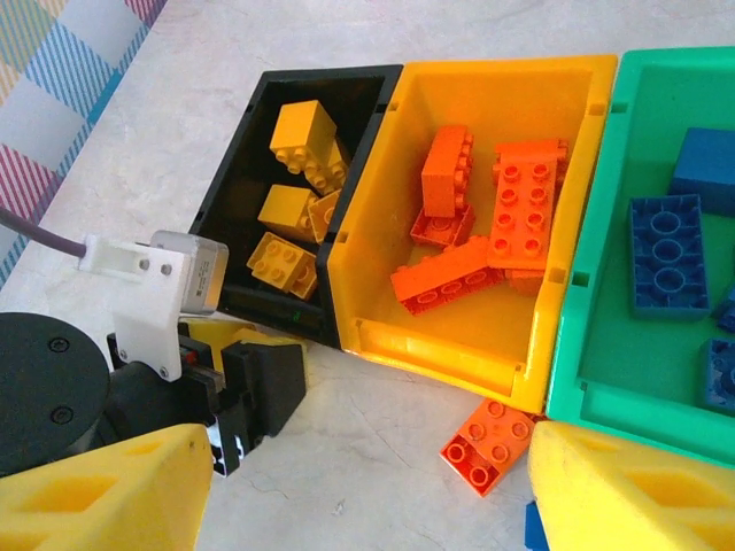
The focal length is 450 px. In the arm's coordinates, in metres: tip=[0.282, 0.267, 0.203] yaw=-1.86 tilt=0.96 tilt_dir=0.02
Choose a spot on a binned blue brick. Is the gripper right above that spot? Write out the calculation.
Binned blue brick: pixel (667, 263)
Where the gripper would land: (497, 469)
Gap right in the picture ~ 0.098 m
Gap up in the picture ~ 0.095 m
Picture right, in the arm's axes = (cos(yaw), sin(yaw)) = (cos(-1.86), sin(-1.86)) = (-0.285, -0.958)
Picture up, in the arm's axes = (-sin(yaw), cos(yaw)) = (0.958, -0.285)
Move = gap right * picture right + gap up * picture up = 0.098 * (-0.285, -0.958) + 0.095 * (0.958, -0.285) = (0.063, -0.121) m
Target = tip + move = (0.282, 0.267) + (0.063, -0.121) = (0.345, 0.146) m
Length of the move = sqrt(0.063**2 + (-0.121)**2) = 0.136 m
Lined up (within 0.02 m)? 0.136 >= 0.02, so no
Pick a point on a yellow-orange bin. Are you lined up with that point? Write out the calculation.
Yellow-orange bin: pixel (542, 91)
Where the gripper would land: (497, 469)
Gap right in the picture ~ 0.058 m
Gap up in the picture ~ 0.192 m
Picture right, in the arm's axes = (cos(yaw), sin(yaw)) = (cos(-1.86), sin(-1.86)) = (-0.285, -0.958)
Picture up, in the arm's axes = (-sin(yaw), cos(yaw)) = (0.958, -0.285)
Move = gap right * picture right + gap up * picture up = 0.058 * (-0.285, -0.958) + 0.192 * (0.958, -0.285) = (0.167, -0.110) m
Target = tip + move = (0.282, 0.267) + (0.167, -0.110) = (0.449, 0.157) m
Length of the move = sqrt(0.167**2 + (-0.110)**2) = 0.200 m
Lined up (within 0.02 m)? 0.200 >= 0.02, so no
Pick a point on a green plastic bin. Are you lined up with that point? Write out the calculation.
Green plastic bin: pixel (628, 375)
Where the gripper would land: (497, 469)
Gap right in the picture ~ 0.071 m
Gap up in the picture ~ 0.044 m
Picture right, in the arm's axes = (cos(yaw), sin(yaw)) = (cos(-1.86), sin(-1.86)) = (-0.285, -0.958)
Picture up, in the arm's axes = (-sin(yaw), cos(yaw)) = (0.958, -0.285)
Move = gap right * picture right + gap up * picture up = 0.071 * (-0.285, -0.958) + 0.044 * (0.958, -0.285) = (0.022, -0.081) m
Target = tip + move = (0.282, 0.267) + (0.022, -0.081) = (0.304, 0.186) m
Length of the move = sqrt(0.022**2 + (-0.081)**2) = 0.084 m
Lined up (within 0.02 m)? 0.084 >= 0.02, so no
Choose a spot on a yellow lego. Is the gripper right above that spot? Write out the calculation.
Yellow lego: pixel (284, 215)
Where the gripper would land: (497, 469)
Gap right in the picture ~ -0.131 m
Gap up in the picture ~ 0.179 m
Picture right, in the arm's axes = (cos(yaw), sin(yaw)) = (cos(-1.86), sin(-1.86)) = (-0.285, -0.958)
Picture up, in the arm's axes = (-sin(yaw), cos(yaw)) = (0.958, -0.285)
Move = gap right * picture right + gap up * picture up = -0.131 * (-0.285, -0.958) + 0.179 * (0.958, -0.285) = (0.209, 0.074) m
Target = tip + move = (0.282, 0.267) + (0.209, 0.074) = (0.491, 0.341) m
Length of the move = sqrt(0.209**2 + 0.074**2) = 0.222 m
Lined up (within 0.02 m)? 0.222 >= 0.02, so no
